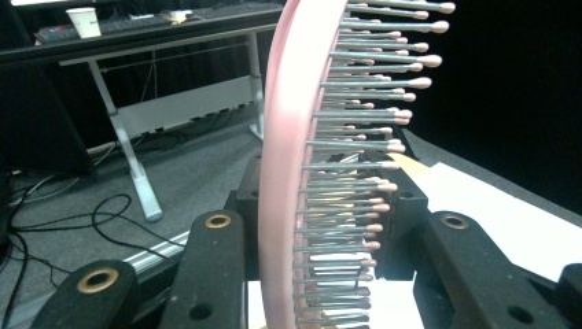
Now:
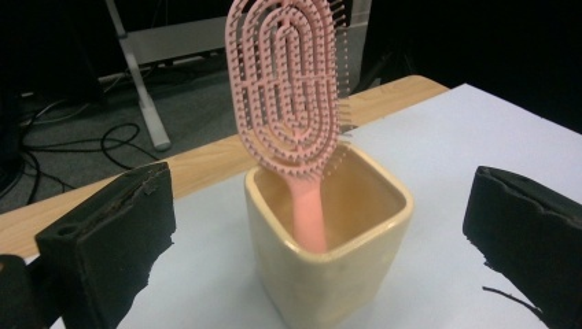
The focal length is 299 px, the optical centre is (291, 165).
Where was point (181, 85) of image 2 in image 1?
[172, 150]
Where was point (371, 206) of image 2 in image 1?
out of view
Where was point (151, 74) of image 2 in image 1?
[142, 142]
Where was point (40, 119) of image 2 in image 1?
[30, 197]
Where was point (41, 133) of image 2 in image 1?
[31, 212]
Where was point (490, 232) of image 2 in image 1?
on the gripper
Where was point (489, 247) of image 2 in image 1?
on the gripper
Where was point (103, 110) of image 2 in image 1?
[95, 182]
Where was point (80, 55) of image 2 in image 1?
[72, 135]
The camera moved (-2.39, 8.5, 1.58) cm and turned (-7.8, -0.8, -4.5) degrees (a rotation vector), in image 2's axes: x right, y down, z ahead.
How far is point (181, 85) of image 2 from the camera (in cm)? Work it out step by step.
Match in image 1: (172, 150)
Lens distortion: small
Without the rotation = (172, 150) rotated by (7.8, 0.8, 4.5) degrees = (178, 100)
Disparity in y = 100 − 85 = 15 px
Pixels from centre = 100 − 165 = -65 px
Depth = (focal length × move down − pixels from centre × move ahead) / disparity = (299 × 8.5 − (-65) × 1.58) / 15 = (2541.5 − (-102.7)) / 15 = 2644.2 / 15 = 176.3 cm
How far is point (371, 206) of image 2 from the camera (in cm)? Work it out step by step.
Match in image 1: out of view, so can't triangulate
Estimated depth ≈ 21.0 cm
